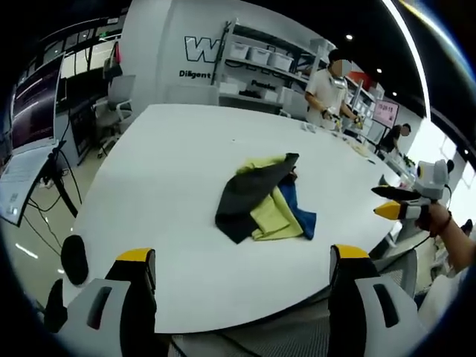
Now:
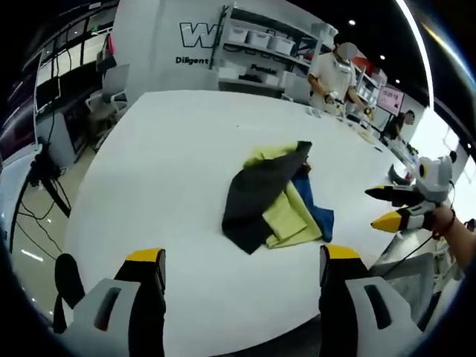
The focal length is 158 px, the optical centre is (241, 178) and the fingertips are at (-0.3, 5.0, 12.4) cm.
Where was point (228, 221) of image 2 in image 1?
[220, 216]
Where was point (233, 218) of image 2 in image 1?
[225, 214]
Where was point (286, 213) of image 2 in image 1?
[271, 213]
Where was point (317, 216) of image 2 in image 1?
[299, 217]
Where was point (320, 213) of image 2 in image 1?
[302, 215]
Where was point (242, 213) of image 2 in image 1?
[233, 211]
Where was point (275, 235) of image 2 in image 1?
[260, 229]
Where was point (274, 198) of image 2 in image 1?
[261, 200]
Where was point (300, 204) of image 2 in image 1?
[284, 206]
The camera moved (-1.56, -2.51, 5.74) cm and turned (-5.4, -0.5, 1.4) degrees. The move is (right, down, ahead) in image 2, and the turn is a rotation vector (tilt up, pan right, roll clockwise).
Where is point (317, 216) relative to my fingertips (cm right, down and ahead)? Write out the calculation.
In image 1: (299, 217)
Lens distortion: too large to triangulate
Estimated depth: about 30.2 cm
Right of the camera: about 16.0 cm
Down from the camera: about 8.1 cm
From the fingertips = (right, down, depth) - fingertips = (16.0, 8.1, 30.2) - (-0.3, 5.0, 12.4) = (16.3, 3.1, 17.8) cm
Between the fingers? no
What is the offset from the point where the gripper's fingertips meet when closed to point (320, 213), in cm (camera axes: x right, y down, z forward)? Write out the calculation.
In image 1: (302, 215)
Lens distortion: too large to triangulate
Estimated depth: about 31.8 cm
Right of the camera: about 17.6 cm
Down from the camera: about 7.9 cm
From the fingertips = (right, down, depth) - fingertips = (17.6, 7.9, 31.8) - (-0.3, 5.0, 12.4) = (17.9, 2.9, 19.4) cm
Between the fingers? no
